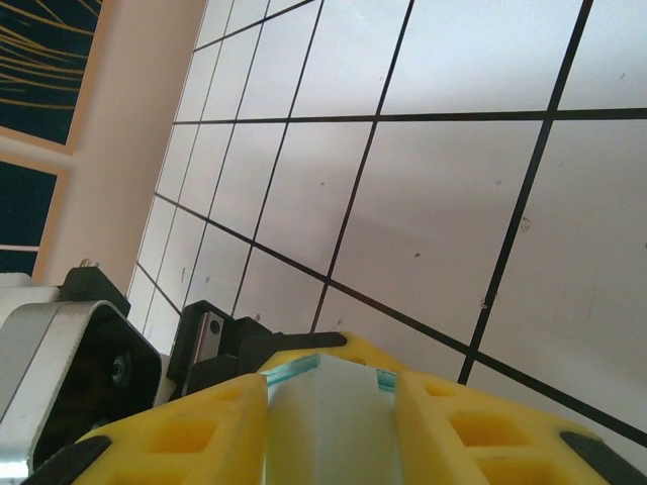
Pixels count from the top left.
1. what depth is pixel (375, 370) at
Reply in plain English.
I'd estimate 9.0 cm.
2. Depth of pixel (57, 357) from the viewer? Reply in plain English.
Depth: 9.1 cm.
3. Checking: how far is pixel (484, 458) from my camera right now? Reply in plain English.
About 5.8 cm from the camera.
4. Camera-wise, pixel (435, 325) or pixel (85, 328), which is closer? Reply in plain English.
It looks like pixel (85, 328) is nearer.
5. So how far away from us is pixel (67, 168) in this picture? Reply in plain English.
Roughly 54.6 cm.
